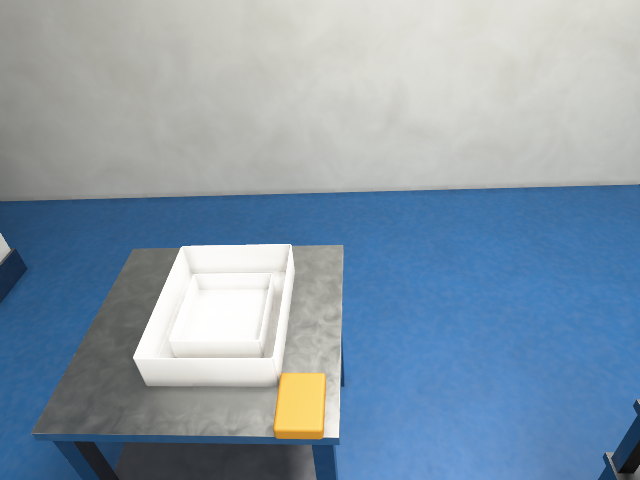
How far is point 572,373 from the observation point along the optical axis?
7.575 feet

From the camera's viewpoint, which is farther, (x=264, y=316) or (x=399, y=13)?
(x=399, y=13)

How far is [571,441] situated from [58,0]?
3.632m

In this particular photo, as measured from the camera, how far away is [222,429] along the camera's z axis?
129.8 cm

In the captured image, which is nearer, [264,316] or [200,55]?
[264,316]

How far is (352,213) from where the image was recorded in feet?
11.351

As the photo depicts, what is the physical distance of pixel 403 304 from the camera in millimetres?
2731

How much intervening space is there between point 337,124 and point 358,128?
149mm

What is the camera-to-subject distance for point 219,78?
318.1cm

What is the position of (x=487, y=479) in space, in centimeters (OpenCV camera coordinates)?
(67.7, 96.8, 194.8)

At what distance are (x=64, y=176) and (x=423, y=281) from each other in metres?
2.824

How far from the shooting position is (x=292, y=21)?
2938mm

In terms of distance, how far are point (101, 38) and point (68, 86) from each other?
44.9 centimetres

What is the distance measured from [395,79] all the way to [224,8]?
1.145 metres

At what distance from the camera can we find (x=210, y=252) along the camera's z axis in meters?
1.738

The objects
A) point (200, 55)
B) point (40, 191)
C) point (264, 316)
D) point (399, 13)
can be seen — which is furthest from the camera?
point (40, 191)

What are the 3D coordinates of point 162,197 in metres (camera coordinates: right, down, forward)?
(-1.240, -0.334, 3.794)

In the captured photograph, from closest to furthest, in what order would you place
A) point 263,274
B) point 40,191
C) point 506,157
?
point 263,274 → point 506,157 → point 40,191

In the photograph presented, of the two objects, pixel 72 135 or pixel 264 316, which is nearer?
pixel 264 316

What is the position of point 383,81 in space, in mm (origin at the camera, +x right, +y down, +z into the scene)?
(413, -1032, 3139)

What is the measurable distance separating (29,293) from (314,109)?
2.172 meters

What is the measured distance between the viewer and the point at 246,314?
1.611 metres

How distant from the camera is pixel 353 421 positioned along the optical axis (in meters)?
2.185
